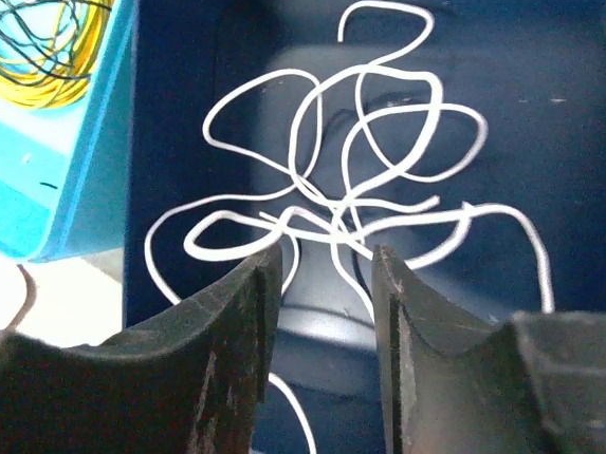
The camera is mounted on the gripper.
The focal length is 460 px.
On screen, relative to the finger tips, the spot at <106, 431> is lower.
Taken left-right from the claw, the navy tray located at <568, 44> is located 9.2 centimetres right.
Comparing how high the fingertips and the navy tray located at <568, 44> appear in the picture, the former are lower.
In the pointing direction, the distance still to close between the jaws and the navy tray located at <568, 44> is 7.8 centimetres.
